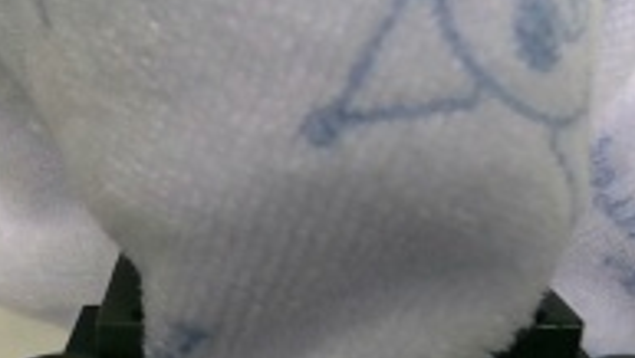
1. Looking at this photo, what's the depth of the point at column 458, row 280? I need it in cm. Use a full sentence.
From the lens, the point at column 458, row 280 is about 6.9 cm away.
2. So how far away from us is the point at column 11, row 323 in this picture? I need it in cm. Use a full sentence.
Along the camera's viewing axis, the point at column 11, row 323 is 13.6 cm out.
3. Give an estimate of the distance between the point at column 264, row 93 and the point at column 195, row 297. I need it in cm. Use a full sentence.
The distance of the point at column 264, row 93 from the point at column 195, row 297 is about 2.0 cm.
4. What's the camera depth reading for the point at column 264, row 93? I need it in cm. Use a full sentence.
Seen from the camera, the point at column 264, row 93 lies at a depth of 6.2 cm.
